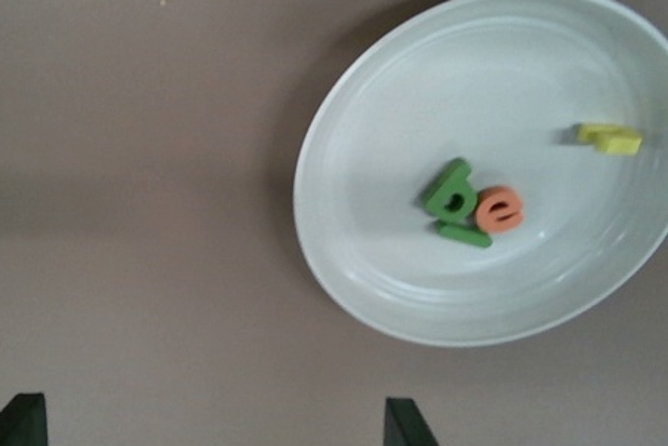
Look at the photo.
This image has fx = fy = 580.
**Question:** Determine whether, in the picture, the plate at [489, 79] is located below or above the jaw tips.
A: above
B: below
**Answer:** A

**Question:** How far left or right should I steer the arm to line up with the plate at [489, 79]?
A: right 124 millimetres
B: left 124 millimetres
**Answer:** A

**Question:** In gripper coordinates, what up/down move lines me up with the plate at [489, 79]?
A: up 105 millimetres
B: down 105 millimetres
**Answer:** A

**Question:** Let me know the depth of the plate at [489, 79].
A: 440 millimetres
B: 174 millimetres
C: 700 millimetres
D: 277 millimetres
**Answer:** D

